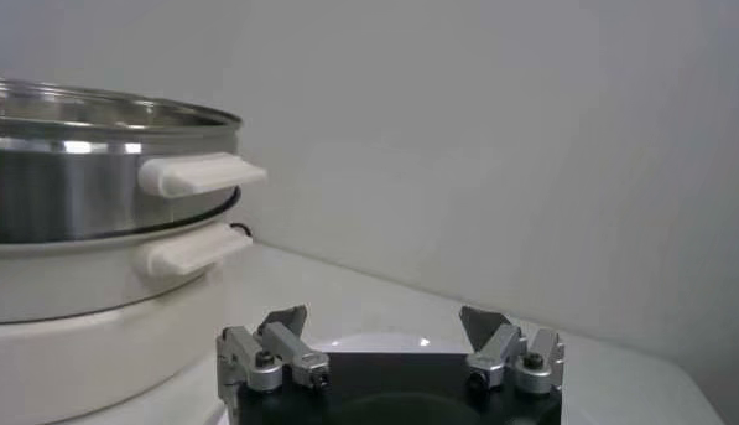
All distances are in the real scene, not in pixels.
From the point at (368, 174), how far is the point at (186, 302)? 30.7 centimetres.
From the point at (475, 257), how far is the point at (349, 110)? 26.5 centimetres.
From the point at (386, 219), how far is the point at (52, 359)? 39.9 centimetres.
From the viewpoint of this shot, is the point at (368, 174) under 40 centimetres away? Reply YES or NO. NO.
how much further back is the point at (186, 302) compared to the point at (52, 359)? 7.3 centimetres.
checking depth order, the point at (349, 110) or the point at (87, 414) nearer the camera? The point at (87, 414).
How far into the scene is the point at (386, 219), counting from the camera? 57.5 centimetres.
